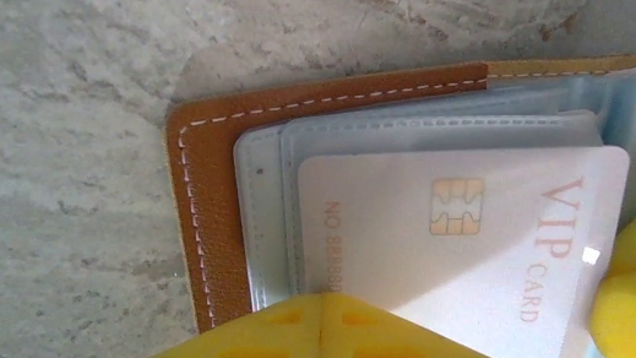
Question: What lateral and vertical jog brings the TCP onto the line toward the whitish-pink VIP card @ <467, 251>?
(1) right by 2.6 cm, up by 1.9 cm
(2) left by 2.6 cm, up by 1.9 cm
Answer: 1

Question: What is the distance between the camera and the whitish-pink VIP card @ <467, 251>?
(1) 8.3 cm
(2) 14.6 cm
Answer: 1

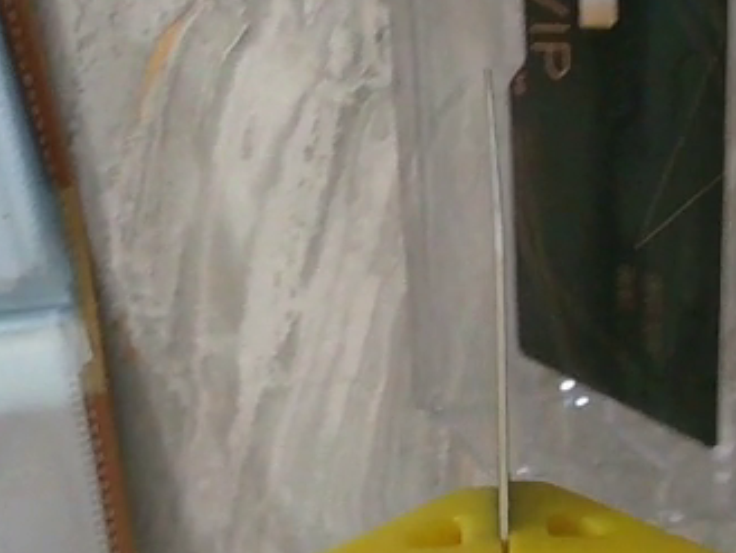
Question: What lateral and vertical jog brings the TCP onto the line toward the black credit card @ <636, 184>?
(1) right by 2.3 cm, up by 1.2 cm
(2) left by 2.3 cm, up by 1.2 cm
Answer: 1

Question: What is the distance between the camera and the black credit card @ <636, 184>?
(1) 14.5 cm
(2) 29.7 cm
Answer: 1

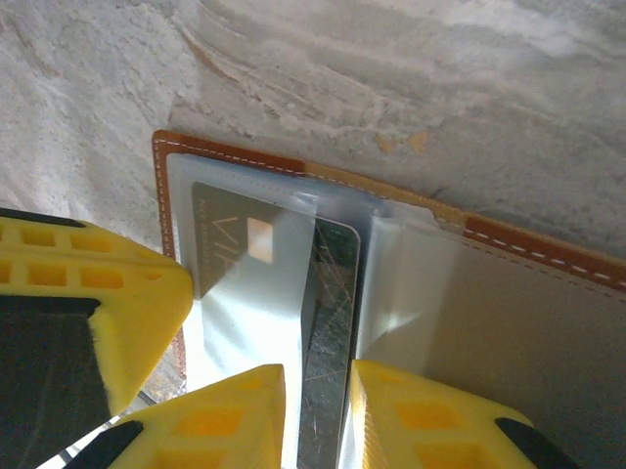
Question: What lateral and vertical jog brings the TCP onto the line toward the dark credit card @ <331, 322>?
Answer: right by 0.3 cm, up by 1.5 cm

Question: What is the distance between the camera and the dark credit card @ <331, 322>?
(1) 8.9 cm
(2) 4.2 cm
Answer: 1

